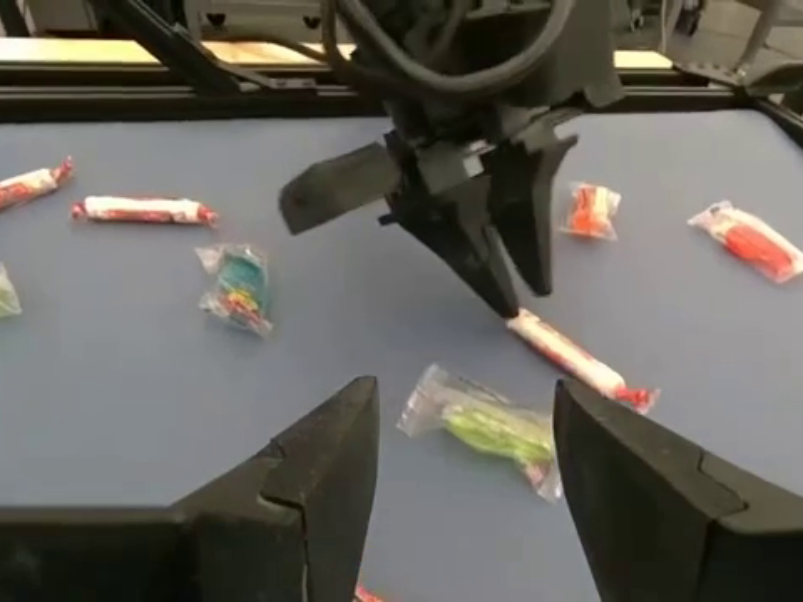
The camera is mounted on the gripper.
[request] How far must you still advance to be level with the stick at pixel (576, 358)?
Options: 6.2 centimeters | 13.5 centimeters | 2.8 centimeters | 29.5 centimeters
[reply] 13.5 centimeters
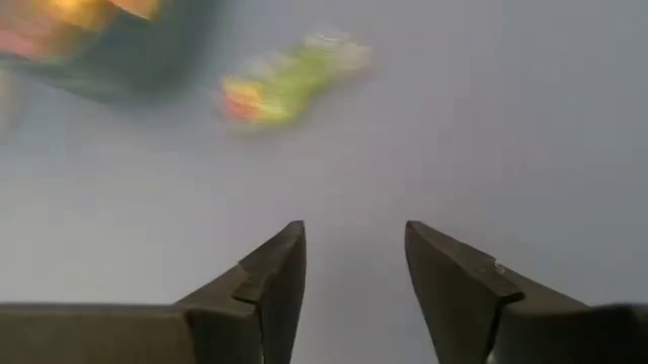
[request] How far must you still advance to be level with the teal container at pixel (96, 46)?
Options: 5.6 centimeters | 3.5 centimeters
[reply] 5.6 centimeters
